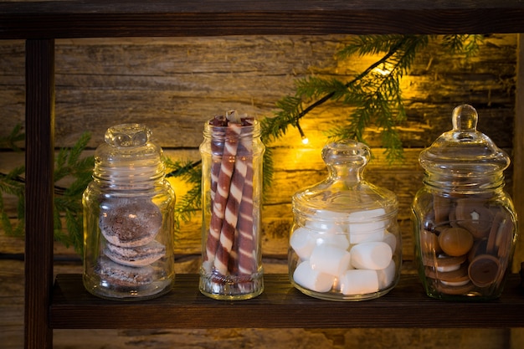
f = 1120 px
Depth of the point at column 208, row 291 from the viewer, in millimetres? 1092
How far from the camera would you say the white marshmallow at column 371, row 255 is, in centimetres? 105.1
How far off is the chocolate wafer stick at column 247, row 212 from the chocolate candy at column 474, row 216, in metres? 0.216
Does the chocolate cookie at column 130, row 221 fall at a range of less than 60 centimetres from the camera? No
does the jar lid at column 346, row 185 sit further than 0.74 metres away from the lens Yes
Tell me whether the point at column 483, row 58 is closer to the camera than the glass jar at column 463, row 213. No
